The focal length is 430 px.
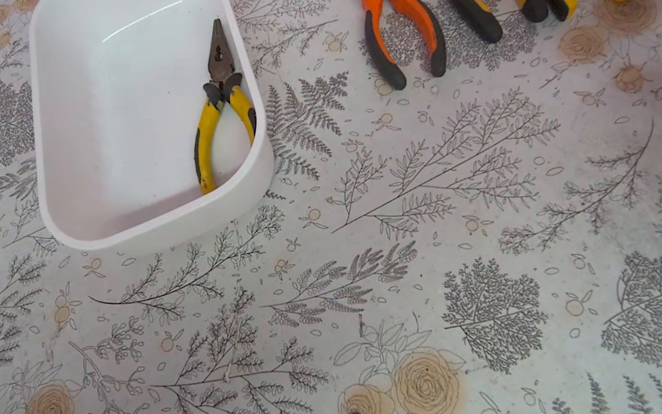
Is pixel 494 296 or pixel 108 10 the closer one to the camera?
pixel 494 296

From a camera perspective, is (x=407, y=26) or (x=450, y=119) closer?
(x=450, y=119)

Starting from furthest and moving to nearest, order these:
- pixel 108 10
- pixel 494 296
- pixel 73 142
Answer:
pixel 108 10 → pixel 73 142 → pixel 494 296

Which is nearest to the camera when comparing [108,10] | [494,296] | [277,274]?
[494,296]

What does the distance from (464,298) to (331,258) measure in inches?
3.36

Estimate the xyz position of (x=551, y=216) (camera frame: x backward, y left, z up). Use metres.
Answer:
(-0.276, -0.135, -0.005)

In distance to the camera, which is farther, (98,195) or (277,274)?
(98,195)

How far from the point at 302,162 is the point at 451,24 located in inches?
5.93

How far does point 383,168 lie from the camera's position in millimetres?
303

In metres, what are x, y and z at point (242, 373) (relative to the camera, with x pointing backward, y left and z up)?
(-0.277, 0.057, -0.100)

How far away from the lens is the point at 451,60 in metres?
0.32

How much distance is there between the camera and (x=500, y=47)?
0.32 metres

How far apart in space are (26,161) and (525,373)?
1.356ft

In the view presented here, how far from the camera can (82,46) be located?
1.181ft

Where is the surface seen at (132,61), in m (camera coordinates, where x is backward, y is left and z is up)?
(-0.373, 0.180, 0.123)

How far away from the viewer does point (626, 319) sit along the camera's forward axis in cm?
25.3

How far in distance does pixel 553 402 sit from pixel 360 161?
0.574 feet

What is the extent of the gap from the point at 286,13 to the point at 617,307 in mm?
305

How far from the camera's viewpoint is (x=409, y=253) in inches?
11.15

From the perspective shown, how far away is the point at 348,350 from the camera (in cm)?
27.2

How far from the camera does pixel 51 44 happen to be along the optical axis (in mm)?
334

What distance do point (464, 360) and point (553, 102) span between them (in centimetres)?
17.0

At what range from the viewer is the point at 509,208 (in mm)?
281
